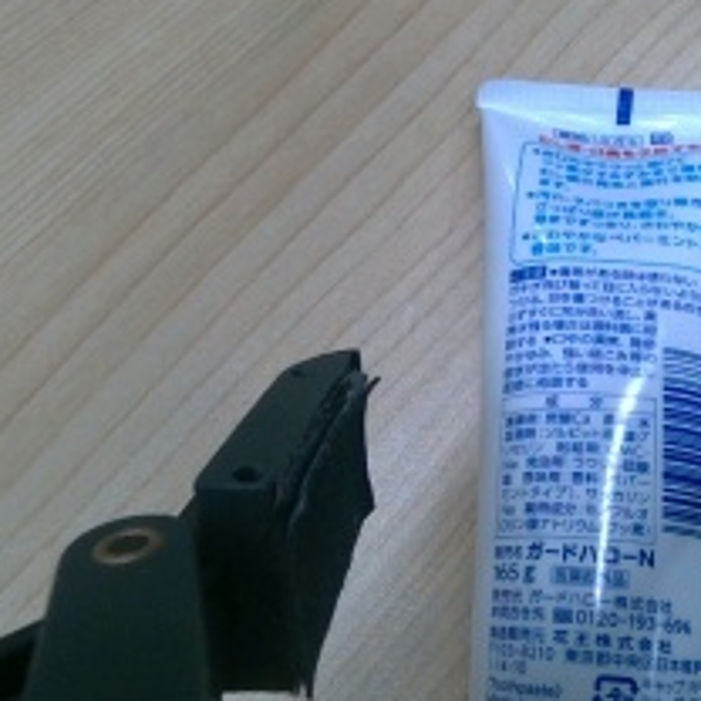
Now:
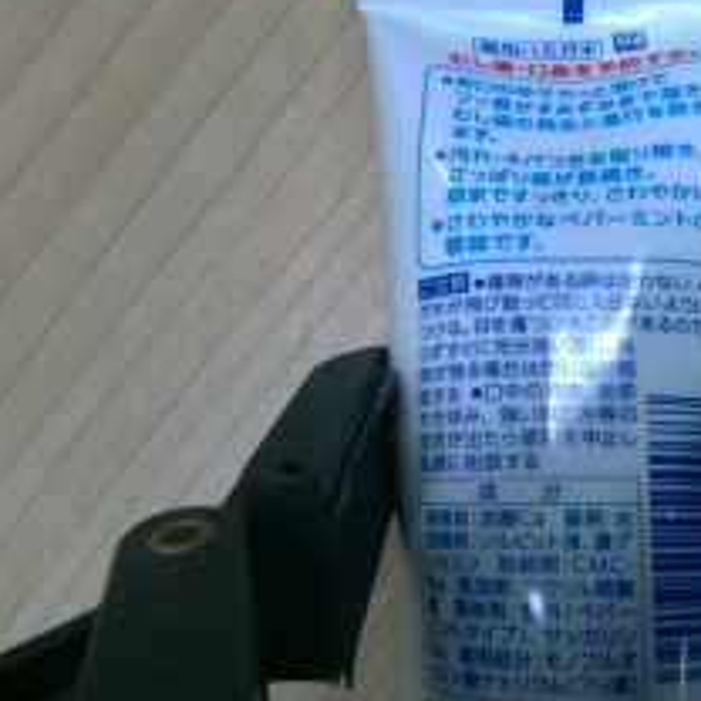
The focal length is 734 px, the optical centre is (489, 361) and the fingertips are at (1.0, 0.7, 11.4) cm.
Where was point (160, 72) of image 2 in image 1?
[330, 139]
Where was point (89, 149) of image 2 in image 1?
[274, 186]
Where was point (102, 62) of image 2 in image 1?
[291, 130]
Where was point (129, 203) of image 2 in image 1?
[298, 224]
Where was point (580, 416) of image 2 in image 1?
[617, 357]
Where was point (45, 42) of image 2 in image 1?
[254, 114]
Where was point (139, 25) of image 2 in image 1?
[320, 108]
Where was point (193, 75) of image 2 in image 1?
[354, 143]
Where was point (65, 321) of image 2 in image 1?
[239, 302]
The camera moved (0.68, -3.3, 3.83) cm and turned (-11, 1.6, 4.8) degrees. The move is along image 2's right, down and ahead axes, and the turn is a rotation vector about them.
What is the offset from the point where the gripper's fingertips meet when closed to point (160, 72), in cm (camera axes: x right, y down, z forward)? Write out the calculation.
In image 1: (330, 139)
Lens distortion: small
Corrected for the turn = (330, 139) rotated by (11, -1.6, -4.8) degrees = (269, -12)
Parallax in x = 269 - 160 = 109 px
Pixels from centre = 269 - 489 = -220 px
Depth = (focal length * move right - pixels from centre * move ahead) / parallax = (734 * 0.68 - (-220) * 3.83) / 109 = (499.12 - (-842.6)) / 109 = 1341.72 / 109 = 12.3 cm
Right of the camera = (x - centre x) * depth / focal length = (160 - 489) * 12.3 / 734 = -5.5 cm
Down from the camera = (y - centre y) * depth / focal length = (72 - 361) * 12.3 / 734 = -4.8 cm
Offset = (right, down, depth) - fingertips = (-5.5, -4.8, 12.3) - (1.0, 0.7, 11.4) = (-6.5, -5.5, 0.9) cm
Between the fingers? no
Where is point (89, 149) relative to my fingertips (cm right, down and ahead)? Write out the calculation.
In image 1: (274, 186)
Lens distortion: small
Corrected for the turn = (274, 186) rotated by (11, -1.6, -4.8) degrees = (215, 47)
Parallax in x = 215 - 89 = 126 px
Pixels from centre = 215 - 489 = -274 px
Depth = (focal length * move right - pixels from centre * move ahead) / parallax = (734 * 0.68 - (-274) * 3.83) / 126 = (499.12 - (-1049.42)) / 126 = 1548.54 / 126 = 12.3 cm
Right of the camera = (x - centre x) * depth / focal length = (89 - 489) * 12.3 / 734 = -6.7 cm
Down from the camera = (y - centre y) * depth / focal length = (149 - 361) * 12.3 / 734 = -3.6 cm
Offset = (right, down, depth) - fingertips = (-6.7, -3.6, 12.3) - (1.0, 0.7, 11.4) = (-7.7, -4.3, 0.9) cm
Between the fingers? no
